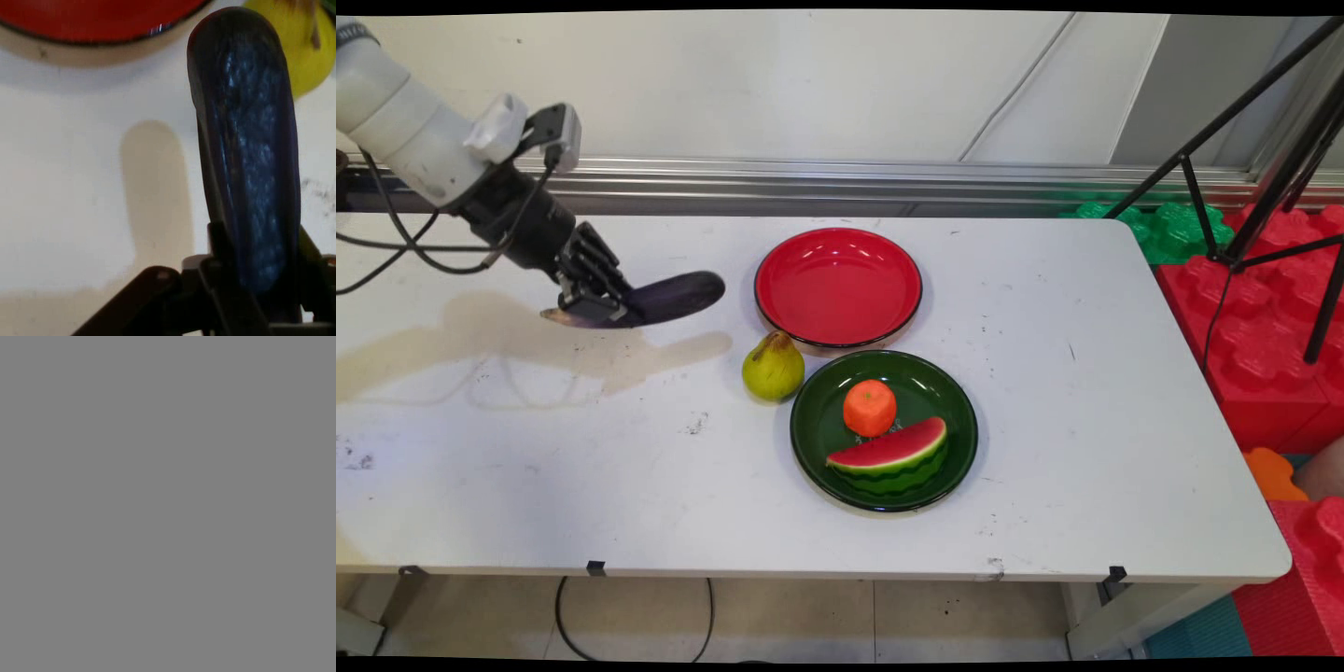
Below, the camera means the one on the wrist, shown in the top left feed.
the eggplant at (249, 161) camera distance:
0.15 meters
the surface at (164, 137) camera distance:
0.35 meters
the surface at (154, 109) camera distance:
0.35 meters
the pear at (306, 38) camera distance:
0.32 meters
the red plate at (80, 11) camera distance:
0.36 meters
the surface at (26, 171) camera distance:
0.34 meters
